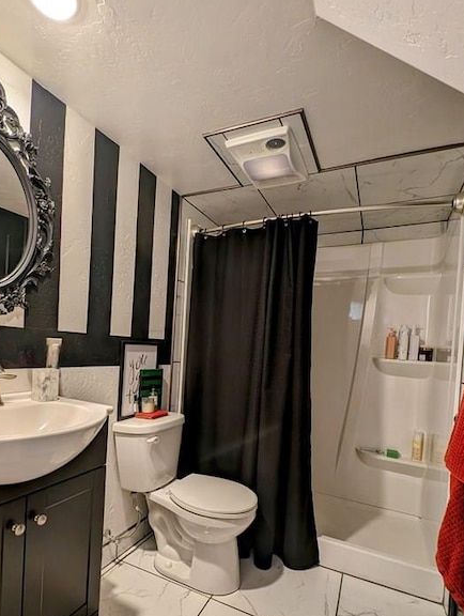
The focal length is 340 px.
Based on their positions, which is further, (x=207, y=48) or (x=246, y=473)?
(x=246, y=473)

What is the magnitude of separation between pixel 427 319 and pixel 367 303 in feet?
1.29

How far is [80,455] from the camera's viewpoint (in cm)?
99

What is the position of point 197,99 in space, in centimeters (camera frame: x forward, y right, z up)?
(142, -14, 76)

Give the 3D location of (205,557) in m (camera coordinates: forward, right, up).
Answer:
(1.40, -0.12, -1.16)

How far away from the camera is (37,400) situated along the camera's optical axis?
1.15m

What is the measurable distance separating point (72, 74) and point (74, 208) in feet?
1.47

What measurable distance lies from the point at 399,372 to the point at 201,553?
1783 millimetres

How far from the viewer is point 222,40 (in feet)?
3.92

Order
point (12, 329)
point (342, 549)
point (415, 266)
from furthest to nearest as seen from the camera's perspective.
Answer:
point (415, 266)
point (342, 549)
point (12, 329)

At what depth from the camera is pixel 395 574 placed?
59.9 inches

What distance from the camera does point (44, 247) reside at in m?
1.32

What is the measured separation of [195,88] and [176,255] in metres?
0.95

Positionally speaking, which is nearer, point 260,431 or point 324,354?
point 260,431

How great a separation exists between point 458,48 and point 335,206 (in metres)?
1.49

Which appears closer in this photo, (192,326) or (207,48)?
(207,48)

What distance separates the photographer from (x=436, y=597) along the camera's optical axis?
4.77 feet

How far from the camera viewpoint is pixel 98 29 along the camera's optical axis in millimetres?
1158

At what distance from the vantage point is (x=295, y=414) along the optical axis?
1724 millimetres

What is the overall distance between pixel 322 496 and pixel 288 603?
1072 millimetres

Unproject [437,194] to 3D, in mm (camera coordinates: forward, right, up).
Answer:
(2040, 1085, 571)

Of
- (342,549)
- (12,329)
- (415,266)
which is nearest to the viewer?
(12,329)

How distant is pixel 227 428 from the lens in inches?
72.2
